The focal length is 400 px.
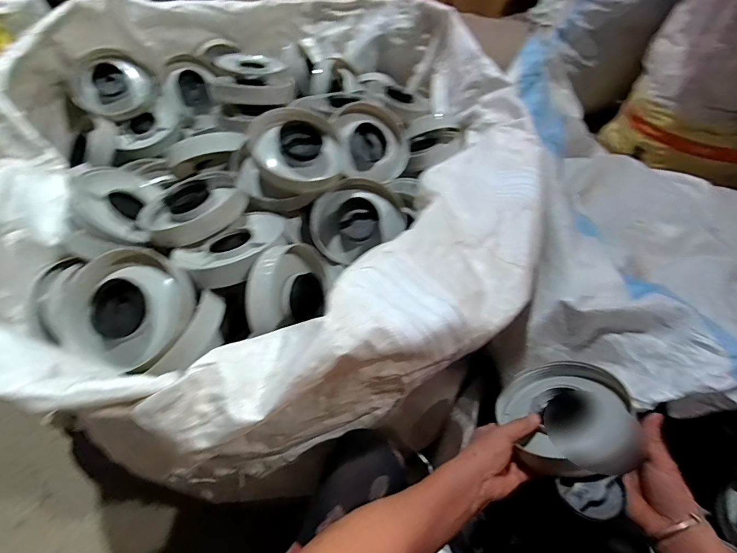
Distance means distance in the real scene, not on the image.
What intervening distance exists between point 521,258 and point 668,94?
1486 mm

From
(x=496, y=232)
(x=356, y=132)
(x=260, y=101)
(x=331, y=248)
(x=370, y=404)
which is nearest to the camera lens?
(x=370, y=404)

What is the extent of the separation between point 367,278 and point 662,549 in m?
0.43

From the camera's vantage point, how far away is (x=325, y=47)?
4.332 ft

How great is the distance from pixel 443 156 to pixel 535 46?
2.635 ft

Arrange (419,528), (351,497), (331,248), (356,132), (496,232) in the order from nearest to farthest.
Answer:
1. (419,528)
2. (351,497)
3. (496,232)
4. (331,248)
5. (356,132)

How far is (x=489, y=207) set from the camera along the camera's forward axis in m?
0.64

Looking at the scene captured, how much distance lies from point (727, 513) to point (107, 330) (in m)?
1.00

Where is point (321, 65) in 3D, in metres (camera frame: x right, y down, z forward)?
(-0.125, -0.562, 1.068)

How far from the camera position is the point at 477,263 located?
21.56 inches

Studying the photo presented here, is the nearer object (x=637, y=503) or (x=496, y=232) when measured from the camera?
(x=637, y=503)

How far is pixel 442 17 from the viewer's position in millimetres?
1117

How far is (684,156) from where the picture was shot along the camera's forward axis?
153.6cm

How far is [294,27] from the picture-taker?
1313 millimetres

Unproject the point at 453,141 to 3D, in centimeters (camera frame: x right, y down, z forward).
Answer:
(19.2, -30.5, 90.6)

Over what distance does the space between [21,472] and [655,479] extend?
1.17 meters

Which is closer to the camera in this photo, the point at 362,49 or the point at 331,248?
the point at 331,248

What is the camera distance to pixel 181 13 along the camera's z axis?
3.594 feet

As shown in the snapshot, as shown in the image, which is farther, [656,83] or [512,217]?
[656,83]

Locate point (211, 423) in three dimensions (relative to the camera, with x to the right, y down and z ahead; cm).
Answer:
(-15.0, 14.1, 38.4)

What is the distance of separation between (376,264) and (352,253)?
0.829ft

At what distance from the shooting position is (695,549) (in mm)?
412

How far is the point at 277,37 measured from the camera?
1344 mm
